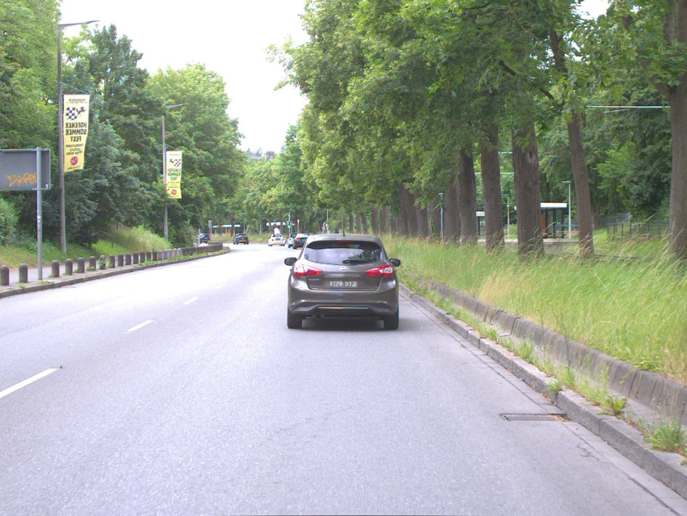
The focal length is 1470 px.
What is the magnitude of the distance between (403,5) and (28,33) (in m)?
42.6

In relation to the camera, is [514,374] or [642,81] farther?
[642,81]

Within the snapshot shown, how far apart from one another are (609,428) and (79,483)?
426 cm

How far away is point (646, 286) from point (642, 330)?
198 centimetres

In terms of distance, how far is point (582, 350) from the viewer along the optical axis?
47.2 feet

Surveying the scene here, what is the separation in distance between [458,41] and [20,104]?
3928cm

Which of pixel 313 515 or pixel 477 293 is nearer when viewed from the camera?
pixel 313 515

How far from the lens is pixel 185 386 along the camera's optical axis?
14.6m

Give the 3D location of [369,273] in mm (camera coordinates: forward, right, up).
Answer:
(22226, 397, -229)

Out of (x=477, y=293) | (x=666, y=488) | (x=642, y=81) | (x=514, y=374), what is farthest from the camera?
(x=477, y=293)

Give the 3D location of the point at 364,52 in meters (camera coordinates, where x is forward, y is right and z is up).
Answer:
(32.85, 0.46, 4.56)

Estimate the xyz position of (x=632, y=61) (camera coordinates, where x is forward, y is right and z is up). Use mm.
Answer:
(19298, 3793, 2554)

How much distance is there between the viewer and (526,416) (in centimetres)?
1251

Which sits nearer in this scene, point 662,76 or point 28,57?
point 662,76

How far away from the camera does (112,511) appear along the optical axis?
26.4 feet

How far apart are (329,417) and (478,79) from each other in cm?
1989

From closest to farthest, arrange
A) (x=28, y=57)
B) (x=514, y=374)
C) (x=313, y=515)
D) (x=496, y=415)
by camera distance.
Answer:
(x=313, y=515)
(x=496, y=415)
(x=514, y=374)
(x=28, y=57)

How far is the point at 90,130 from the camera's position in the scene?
69.1 meters

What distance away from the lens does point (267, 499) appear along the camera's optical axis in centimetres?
840

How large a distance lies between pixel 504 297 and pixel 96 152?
47.2 metres

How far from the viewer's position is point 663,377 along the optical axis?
1182 centimetres

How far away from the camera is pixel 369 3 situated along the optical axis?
33026 mm

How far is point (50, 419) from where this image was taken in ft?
38.8
